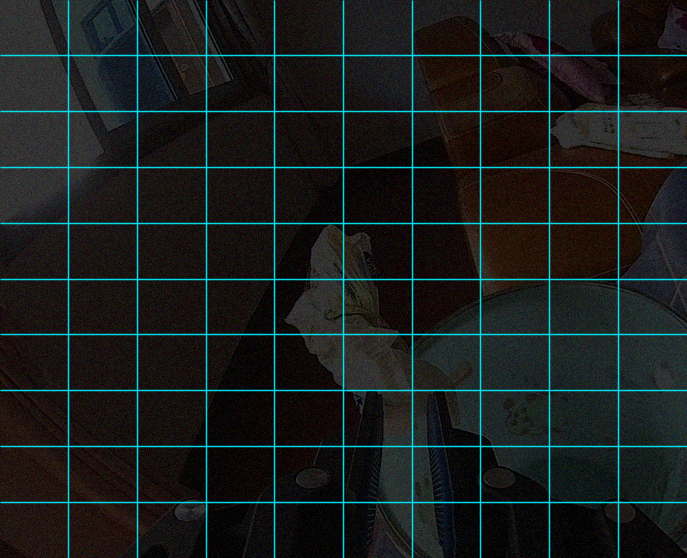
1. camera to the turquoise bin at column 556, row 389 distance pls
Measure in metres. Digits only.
0.31
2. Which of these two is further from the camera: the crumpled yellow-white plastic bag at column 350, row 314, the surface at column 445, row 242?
surface at column 445, row 242
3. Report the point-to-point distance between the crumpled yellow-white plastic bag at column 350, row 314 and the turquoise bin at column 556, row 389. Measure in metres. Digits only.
0.24
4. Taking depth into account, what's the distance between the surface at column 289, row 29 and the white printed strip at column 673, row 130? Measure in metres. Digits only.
2.26
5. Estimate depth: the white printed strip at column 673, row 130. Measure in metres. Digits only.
0.69
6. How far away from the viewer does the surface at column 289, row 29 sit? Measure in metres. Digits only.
2.18
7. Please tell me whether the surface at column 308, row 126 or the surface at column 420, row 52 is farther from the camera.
surface at column 308, row 126
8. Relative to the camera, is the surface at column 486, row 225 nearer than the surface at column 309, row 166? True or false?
true
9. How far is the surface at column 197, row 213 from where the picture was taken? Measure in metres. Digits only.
1.42
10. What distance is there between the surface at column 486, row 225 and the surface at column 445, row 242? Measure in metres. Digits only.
0.79
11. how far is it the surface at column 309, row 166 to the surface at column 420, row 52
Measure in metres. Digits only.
1.22
